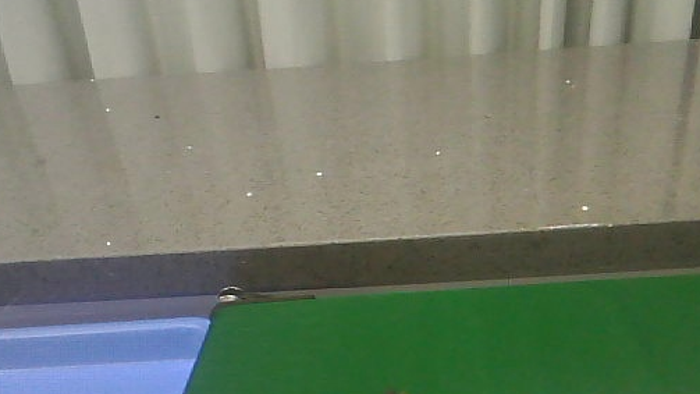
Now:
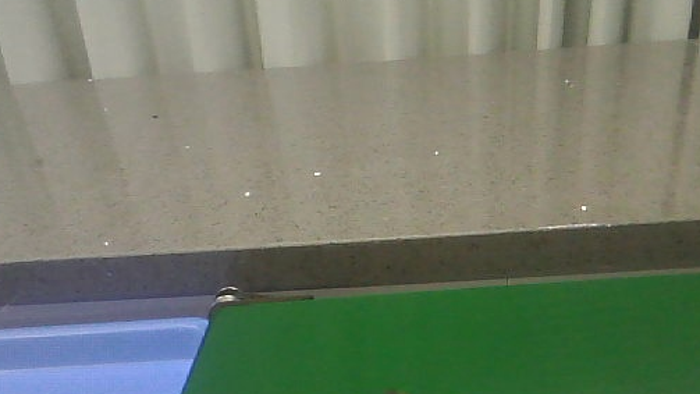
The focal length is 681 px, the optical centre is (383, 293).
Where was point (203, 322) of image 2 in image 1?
[205, 321]
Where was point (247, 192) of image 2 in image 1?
[248, 192]
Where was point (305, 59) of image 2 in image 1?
[307, 59]
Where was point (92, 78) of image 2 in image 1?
[94, 78]
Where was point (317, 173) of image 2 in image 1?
[319, 173]
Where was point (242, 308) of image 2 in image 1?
[244, 307]
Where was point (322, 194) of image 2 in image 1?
[323, 194]
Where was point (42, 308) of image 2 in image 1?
[44, 308]
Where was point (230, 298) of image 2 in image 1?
[232, 298]
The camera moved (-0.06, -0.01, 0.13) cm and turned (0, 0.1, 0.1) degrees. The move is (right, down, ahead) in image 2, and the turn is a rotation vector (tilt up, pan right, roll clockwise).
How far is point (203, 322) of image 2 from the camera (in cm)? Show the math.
Same point in image 1: (205, 321)
Lens distortion: small
Corrected for the turn = (205, 321) rotated by (0, -0.1, -0.1) degrees = (204, 321)
Disparity in x = 204 − 203 = 1 px, too small to triangulate
Depth by eye ≈ 57.6 cm
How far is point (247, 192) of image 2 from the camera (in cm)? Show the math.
Same point in image 1: (248, 192)
Lens distortion: small
Corrected for the turn = (248, 192) rotated by (0, -0.1, -0.1) degrees = (247, 192)
Disparity in x = 247 − 247 = 0 px, too small to triangulate
Depth by eye ≈ 64.8 cm
